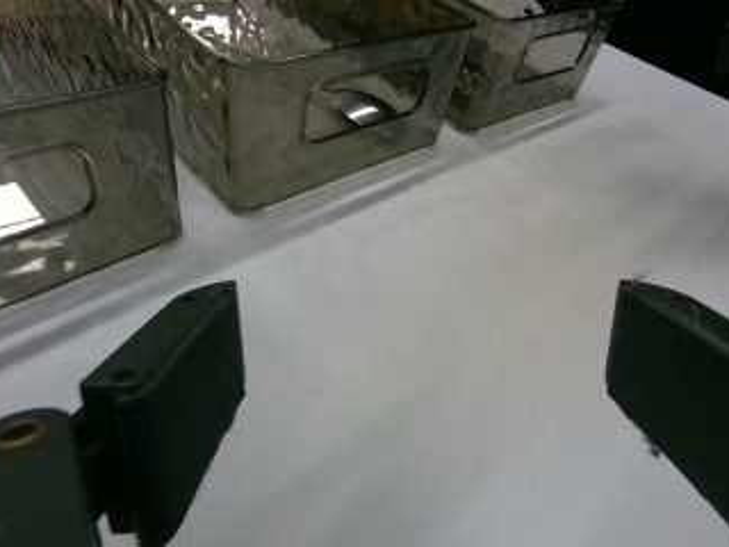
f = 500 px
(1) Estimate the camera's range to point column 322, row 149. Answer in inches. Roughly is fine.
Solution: It's roughly 10 in from the lens.
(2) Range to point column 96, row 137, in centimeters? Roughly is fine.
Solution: Around 17 cm.
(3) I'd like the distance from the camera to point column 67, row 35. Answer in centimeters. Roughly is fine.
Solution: 24 cm from the camera.
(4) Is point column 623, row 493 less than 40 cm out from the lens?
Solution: Yes
